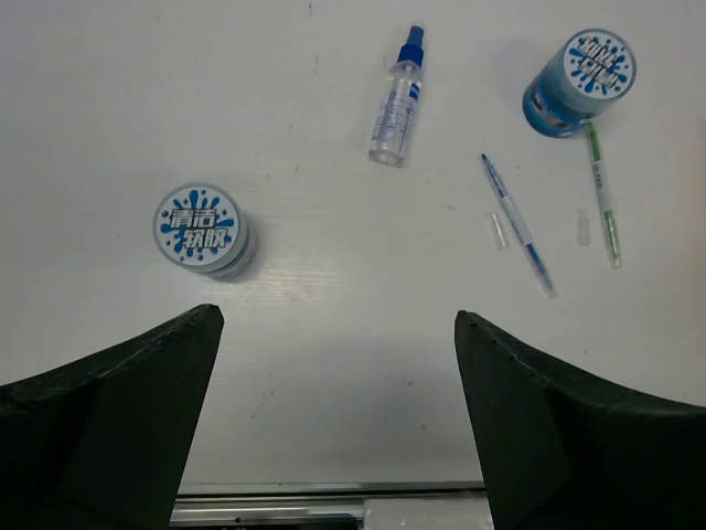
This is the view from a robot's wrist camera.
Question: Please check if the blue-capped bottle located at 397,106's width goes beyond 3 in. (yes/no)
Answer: No

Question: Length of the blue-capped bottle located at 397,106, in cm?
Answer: 13.2 cm

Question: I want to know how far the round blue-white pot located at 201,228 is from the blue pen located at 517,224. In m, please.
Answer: 0.271 m

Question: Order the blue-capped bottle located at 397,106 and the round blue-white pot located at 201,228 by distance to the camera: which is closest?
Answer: The round blue-white pot

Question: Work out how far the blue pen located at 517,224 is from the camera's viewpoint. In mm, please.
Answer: 392 mm

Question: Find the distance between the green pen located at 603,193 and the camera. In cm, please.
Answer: 40.2 cm

